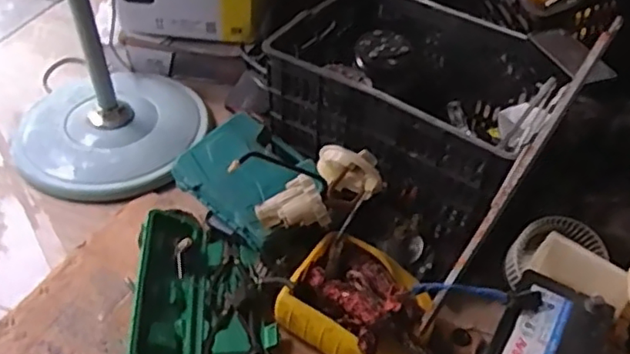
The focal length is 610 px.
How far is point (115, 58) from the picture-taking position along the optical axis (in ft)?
4.722

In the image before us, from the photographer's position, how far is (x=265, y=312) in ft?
3.161

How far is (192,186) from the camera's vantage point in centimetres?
108.0

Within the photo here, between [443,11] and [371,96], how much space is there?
1.173 feet

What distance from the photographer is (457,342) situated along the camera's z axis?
982mm

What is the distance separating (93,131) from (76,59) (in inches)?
12.47

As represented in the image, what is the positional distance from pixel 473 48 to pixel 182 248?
2.254 ft

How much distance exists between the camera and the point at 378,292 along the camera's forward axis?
91.7cm

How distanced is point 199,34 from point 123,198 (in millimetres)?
403

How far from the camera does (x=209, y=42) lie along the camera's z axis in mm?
1338

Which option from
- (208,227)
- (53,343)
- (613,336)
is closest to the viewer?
(613,336)

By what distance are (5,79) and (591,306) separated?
1338 millimetres

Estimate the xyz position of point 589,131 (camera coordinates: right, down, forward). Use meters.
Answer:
(0.555, -0.091, 1.230)

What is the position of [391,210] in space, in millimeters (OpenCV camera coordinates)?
(144, 64, 1137)

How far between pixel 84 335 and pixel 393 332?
1.585 ft

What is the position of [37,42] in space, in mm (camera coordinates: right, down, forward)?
(-697, -336, 1550)

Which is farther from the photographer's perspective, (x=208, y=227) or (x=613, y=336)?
(x=208, y=227)

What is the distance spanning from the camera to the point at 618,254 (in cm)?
101.2

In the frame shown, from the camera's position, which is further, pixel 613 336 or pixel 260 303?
pixel 260 303

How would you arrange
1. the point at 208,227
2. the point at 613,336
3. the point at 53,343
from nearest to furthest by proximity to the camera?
the point at 613,336 → the point at 53,343 → the point at 208,227

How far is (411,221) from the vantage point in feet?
3.453

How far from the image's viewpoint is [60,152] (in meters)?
1.230
